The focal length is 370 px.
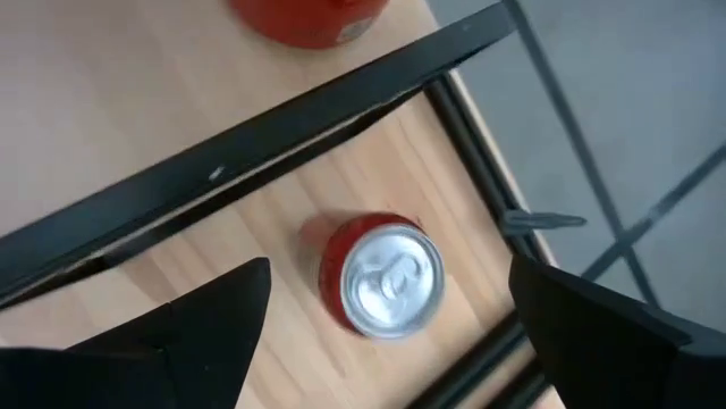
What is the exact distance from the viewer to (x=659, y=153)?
63.13 inches

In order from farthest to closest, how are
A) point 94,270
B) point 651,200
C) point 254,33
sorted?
1. point 651,200
2. point 254,33
3. point 94,270

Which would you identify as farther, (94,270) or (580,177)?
(580,177)

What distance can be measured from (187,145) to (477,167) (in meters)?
0.23

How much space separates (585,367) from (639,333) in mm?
18

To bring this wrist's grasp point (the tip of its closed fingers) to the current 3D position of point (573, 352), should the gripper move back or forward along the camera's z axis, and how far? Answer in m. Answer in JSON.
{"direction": "back", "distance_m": 0.029}

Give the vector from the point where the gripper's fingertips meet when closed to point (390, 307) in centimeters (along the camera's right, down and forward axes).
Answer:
(0.4, 3.0, 7.0)

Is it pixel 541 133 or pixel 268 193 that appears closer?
pixel 268 193

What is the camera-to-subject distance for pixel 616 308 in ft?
0.23

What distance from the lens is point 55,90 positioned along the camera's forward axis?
0.774 feet

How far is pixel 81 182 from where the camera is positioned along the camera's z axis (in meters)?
0.24

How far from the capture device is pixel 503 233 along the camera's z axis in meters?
0.35

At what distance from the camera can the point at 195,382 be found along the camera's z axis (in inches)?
2.67

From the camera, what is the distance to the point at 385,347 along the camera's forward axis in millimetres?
309

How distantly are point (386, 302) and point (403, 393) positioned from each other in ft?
0.58

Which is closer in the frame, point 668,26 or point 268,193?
point 268,193

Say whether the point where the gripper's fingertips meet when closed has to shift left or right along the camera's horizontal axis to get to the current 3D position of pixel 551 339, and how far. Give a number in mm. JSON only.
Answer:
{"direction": "right", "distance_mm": 35}

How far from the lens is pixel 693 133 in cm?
167.6

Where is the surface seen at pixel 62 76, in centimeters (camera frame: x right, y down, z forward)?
(-19.3, -8.4, 23.7)

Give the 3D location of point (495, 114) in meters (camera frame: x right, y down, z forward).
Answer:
(0.482, -0.334, 1.329)

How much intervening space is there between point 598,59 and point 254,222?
171.6 centimetres

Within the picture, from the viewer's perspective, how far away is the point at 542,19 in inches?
55.28

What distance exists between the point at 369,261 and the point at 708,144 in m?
2.25

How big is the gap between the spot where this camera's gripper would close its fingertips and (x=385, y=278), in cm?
7.1

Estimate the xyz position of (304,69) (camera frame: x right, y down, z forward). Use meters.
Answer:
(-0.044, -0.107, 0.288)

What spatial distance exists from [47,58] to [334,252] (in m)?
0.23

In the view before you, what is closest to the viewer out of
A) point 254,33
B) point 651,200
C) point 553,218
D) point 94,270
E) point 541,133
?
point 94,270
